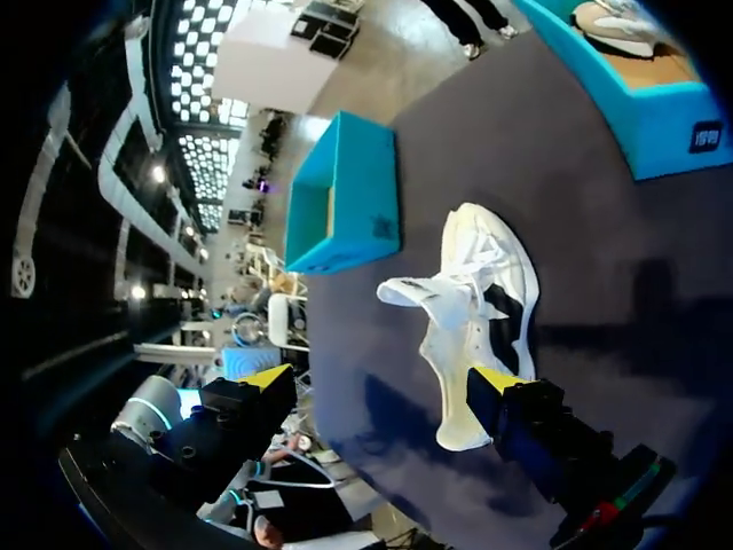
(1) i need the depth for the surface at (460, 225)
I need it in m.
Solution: 0.269 m.
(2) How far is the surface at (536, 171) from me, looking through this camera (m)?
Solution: 0.237 m.
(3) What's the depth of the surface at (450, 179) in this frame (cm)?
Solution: 35.9 cm.
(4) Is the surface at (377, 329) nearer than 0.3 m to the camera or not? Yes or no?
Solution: No.
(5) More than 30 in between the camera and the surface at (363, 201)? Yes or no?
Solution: No.
